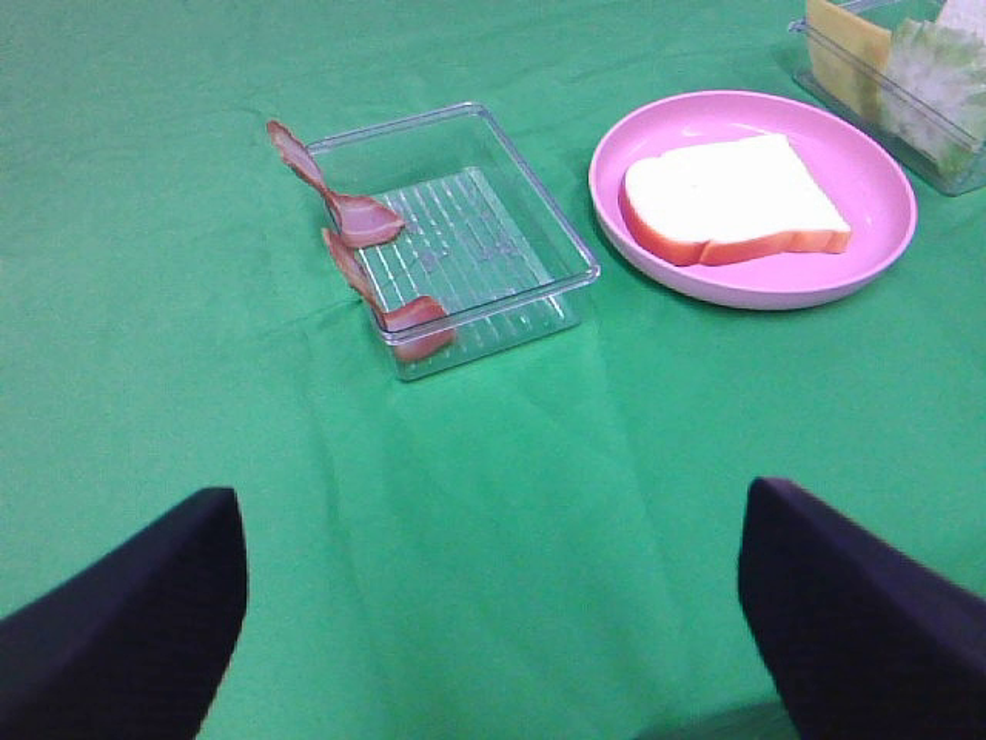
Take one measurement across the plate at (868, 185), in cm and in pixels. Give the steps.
Actual span ~ 20.7 cm
Edge pixels: (593, 161), (909, 240)
Apparent span = sqrt((909 - 593)**2 + (240 - 161)**2) = 326 px
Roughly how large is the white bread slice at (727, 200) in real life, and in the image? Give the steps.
Actual span ~ 13.1 cm
Edge pixels: (622, 212), (823, 191)
Apparent span = sqrt((823 - 622)**2 + (212 - 191)**2) = 202 px
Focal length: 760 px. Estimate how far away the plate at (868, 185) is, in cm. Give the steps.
Distance from the camera = focal length * actual span / apparent span = 760 * 20.7 / 326 = 48.3 cm
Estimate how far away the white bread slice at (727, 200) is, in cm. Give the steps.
Distance from the camera = focal length * actual span / apparent span = 760 * 13.1 / 202 = 49.3 cm
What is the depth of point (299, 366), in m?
0.454
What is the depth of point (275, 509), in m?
0.393
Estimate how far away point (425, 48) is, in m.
0.688
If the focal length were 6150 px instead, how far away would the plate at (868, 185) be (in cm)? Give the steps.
Distance from the camera = focal length * actual span / apparent span = 6150 * 20.7 / 326 = 390.5 cm
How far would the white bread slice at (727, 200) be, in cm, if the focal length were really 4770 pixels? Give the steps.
Distance from the camera = focal length * actual span / apparent span = 4770 * 13.1 / 202 = 309.3 cm
